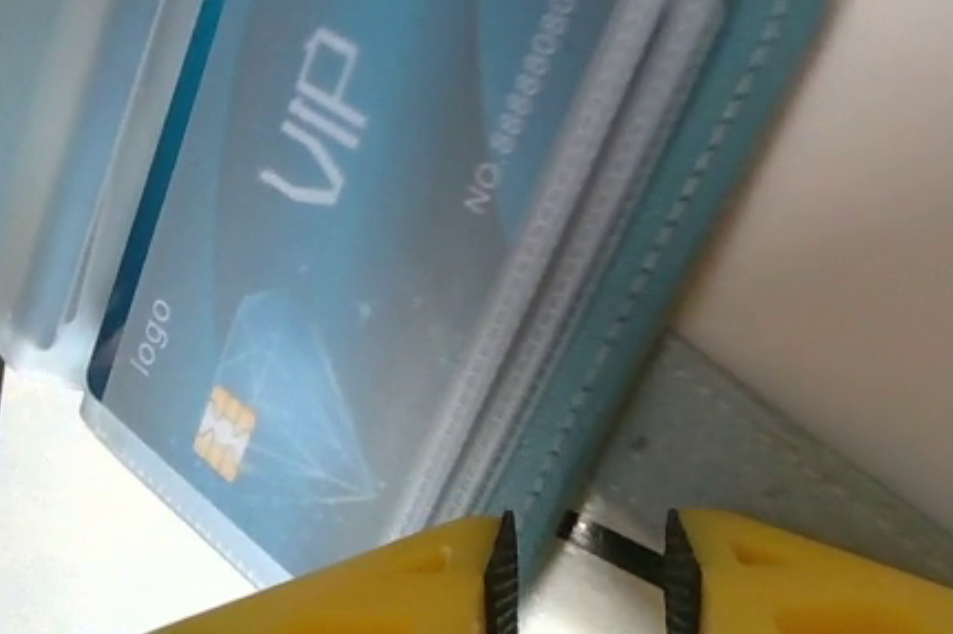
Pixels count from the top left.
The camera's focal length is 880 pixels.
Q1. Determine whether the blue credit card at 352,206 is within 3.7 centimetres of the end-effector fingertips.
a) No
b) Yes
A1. a

